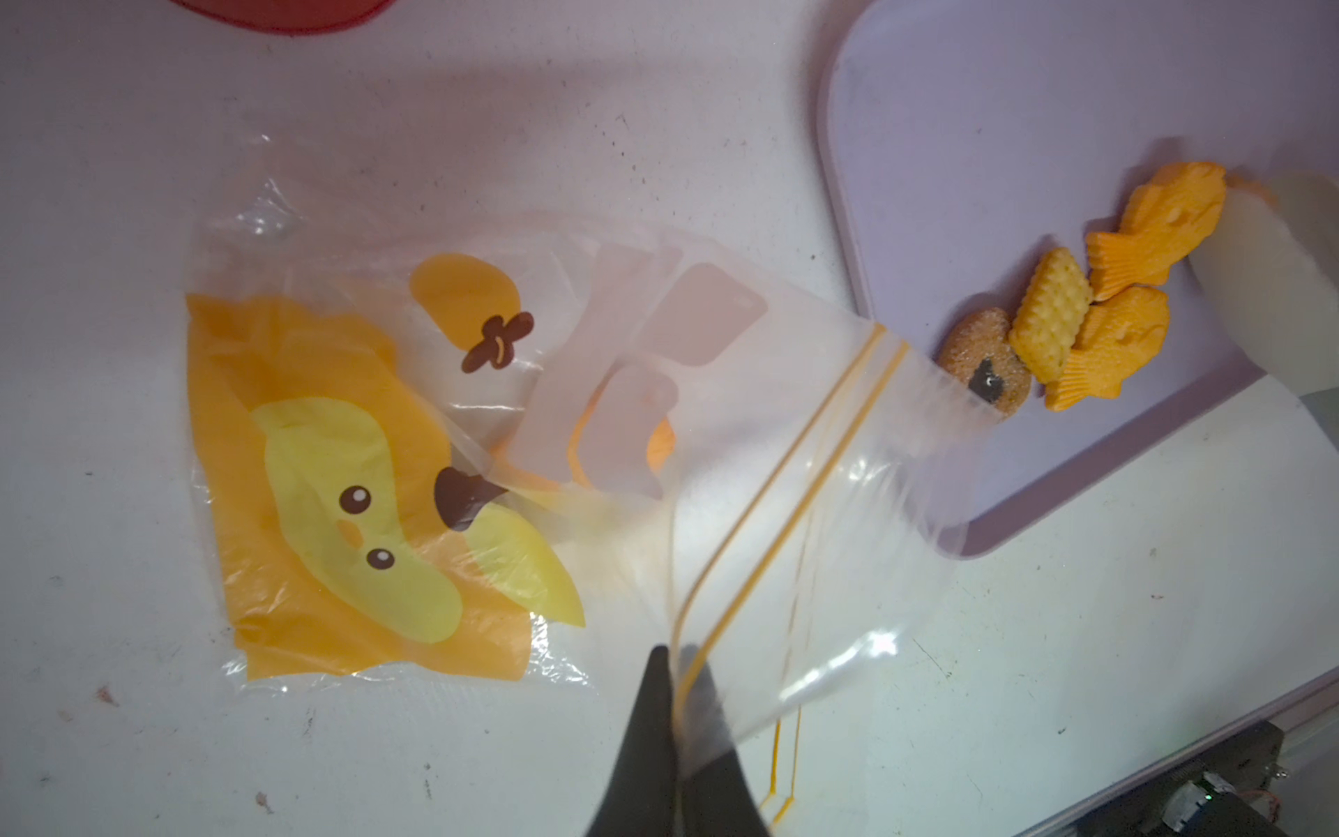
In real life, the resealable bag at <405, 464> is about three hundred eleven millimetres long.
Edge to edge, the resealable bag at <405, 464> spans one hundred sixty-nine millimetres.
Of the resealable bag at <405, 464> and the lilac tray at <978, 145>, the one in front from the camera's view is the resealable bag.
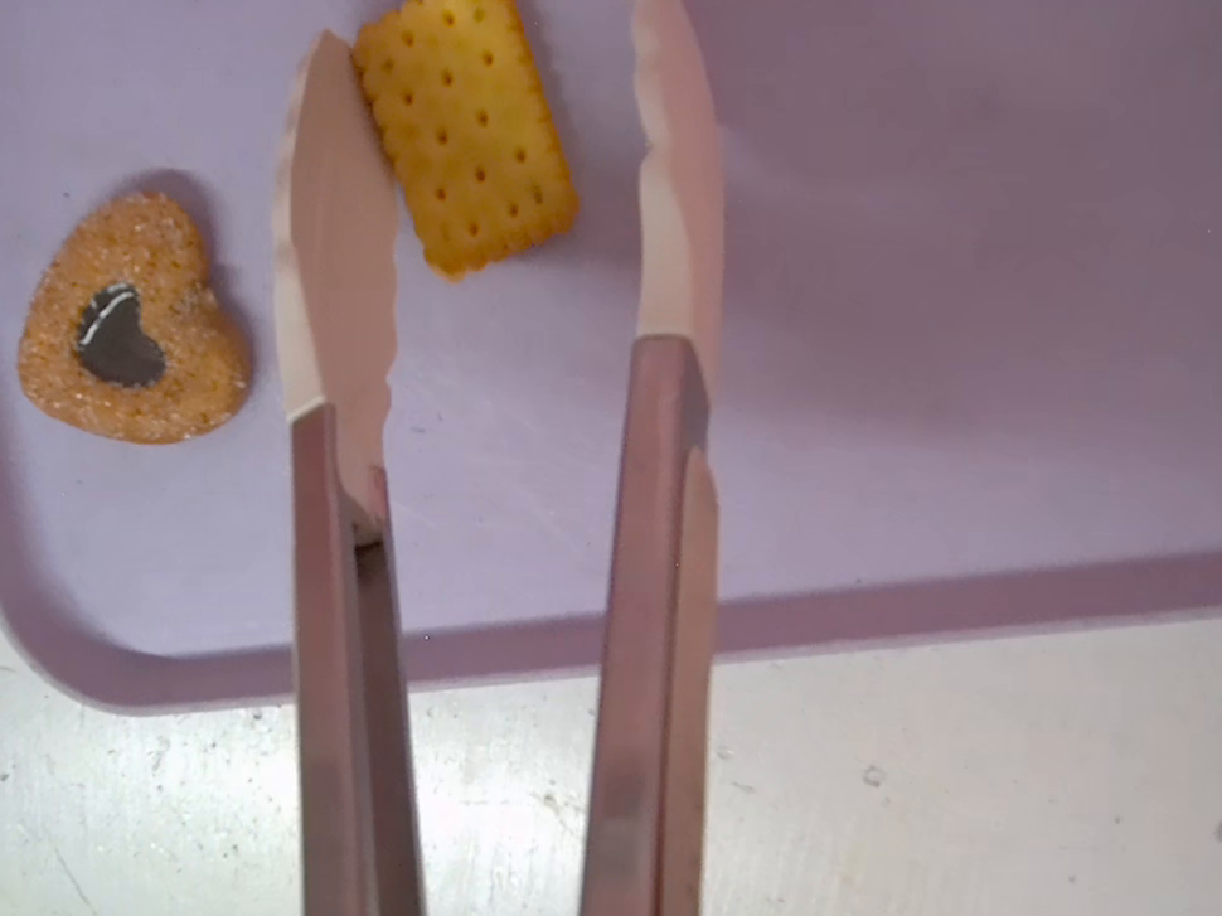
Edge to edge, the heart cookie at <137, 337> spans forty-nine millimetres.
